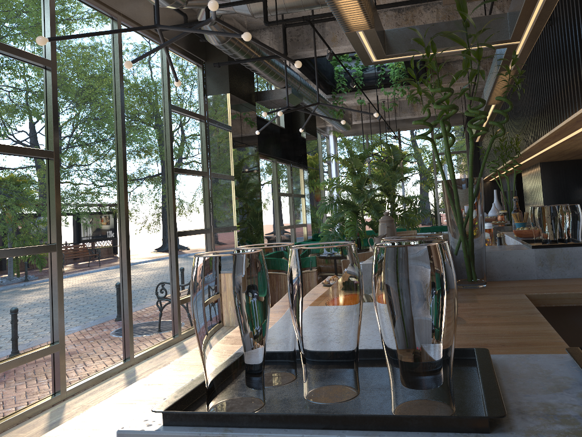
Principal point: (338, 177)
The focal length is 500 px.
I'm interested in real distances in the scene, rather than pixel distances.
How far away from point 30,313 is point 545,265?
3.97 m

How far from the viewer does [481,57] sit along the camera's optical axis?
230 cm

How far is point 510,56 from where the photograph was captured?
304 cm

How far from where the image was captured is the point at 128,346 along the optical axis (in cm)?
527

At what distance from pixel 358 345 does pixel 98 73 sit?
532 cm

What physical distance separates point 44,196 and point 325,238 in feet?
22.6

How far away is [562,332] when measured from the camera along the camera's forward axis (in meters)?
2.48

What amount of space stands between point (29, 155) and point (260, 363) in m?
4.32

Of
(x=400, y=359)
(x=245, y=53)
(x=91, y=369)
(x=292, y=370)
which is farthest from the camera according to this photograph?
(x=245, y=53)

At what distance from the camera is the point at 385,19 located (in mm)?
7650

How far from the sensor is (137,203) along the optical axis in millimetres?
5677

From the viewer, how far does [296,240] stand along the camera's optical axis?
11155 millimetres

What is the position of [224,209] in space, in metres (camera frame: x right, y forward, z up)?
(-1.65, 7.26, -0.45)

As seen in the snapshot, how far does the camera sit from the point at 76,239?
15.5 feet

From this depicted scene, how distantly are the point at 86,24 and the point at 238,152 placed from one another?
287cm

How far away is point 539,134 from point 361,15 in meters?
3.67

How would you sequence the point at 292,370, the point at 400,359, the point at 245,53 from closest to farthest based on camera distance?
the point at 400,359
the point at 292,370
the point at 245,53

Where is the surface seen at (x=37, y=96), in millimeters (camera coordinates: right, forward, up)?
(-2625, 4394, 710)

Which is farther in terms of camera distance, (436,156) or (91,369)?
(91,369)

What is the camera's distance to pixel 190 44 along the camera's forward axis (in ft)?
23.0

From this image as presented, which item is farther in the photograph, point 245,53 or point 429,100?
point 245,53

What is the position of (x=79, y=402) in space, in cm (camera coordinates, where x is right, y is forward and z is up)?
(-219, 426, -189)

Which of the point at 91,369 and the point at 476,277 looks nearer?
the point at 476,277
